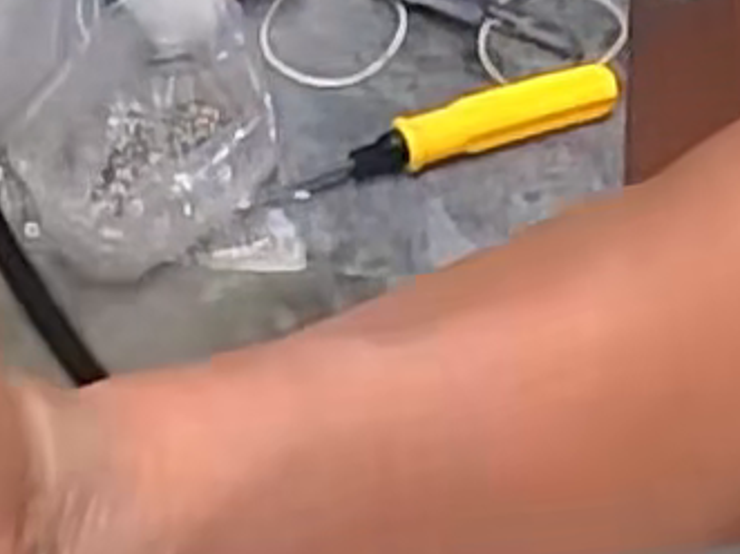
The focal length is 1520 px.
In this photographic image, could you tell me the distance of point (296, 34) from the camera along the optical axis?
465 millimetres

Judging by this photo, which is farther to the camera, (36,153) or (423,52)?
(423,52)

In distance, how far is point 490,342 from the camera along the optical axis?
27.7 cm

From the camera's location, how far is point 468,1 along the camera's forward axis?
47.7 cm

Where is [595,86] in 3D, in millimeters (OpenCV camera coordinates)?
(65, -55, 447)

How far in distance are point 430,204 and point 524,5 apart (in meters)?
0.089

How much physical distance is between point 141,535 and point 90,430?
0.019 metres

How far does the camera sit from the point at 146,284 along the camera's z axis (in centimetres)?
39.8

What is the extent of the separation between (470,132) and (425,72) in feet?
0.118

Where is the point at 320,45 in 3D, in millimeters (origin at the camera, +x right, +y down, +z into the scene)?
(-15, -70, 463)

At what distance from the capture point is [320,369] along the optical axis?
0.262m

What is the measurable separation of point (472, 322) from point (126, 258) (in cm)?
14.7

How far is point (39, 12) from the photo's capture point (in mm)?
419

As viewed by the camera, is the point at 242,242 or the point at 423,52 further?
the point at 423,52

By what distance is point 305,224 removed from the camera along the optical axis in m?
0.421

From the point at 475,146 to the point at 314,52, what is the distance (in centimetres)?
6.0

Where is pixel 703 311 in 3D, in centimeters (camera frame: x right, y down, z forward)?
(5.9, 0.6, 28.5)

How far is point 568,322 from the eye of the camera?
0.282 metres

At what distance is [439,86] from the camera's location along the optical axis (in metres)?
0.463

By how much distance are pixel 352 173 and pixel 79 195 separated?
7.7cm
